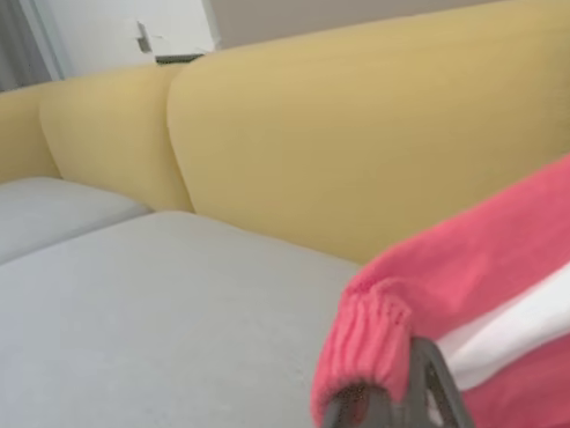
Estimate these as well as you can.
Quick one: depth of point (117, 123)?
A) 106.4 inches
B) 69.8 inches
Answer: B) 69.8 inches
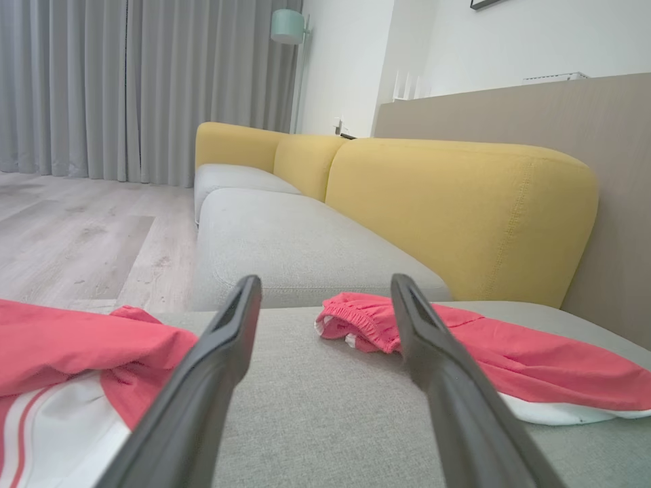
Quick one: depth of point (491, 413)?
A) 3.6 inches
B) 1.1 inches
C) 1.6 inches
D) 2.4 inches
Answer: D) 2.4 inches
